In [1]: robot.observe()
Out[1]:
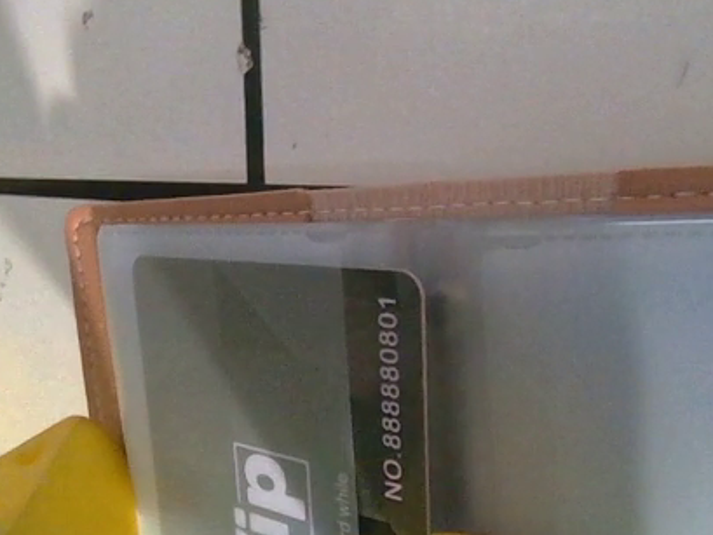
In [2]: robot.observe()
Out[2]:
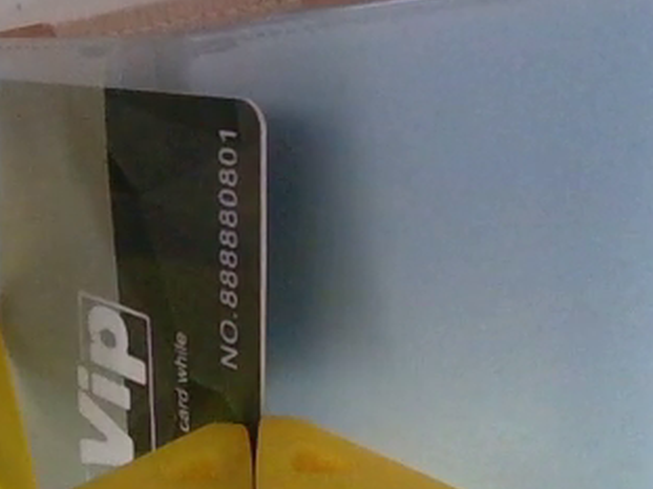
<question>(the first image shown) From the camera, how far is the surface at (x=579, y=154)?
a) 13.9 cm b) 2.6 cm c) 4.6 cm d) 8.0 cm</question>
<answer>d</answer>
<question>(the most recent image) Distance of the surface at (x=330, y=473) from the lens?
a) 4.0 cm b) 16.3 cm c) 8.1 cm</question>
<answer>c</answer>
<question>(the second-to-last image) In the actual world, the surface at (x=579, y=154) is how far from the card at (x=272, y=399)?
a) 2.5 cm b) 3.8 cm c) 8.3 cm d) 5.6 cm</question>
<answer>d</answer>
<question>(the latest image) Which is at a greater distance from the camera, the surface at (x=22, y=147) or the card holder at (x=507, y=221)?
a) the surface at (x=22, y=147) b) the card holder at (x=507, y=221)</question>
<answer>a</answer>
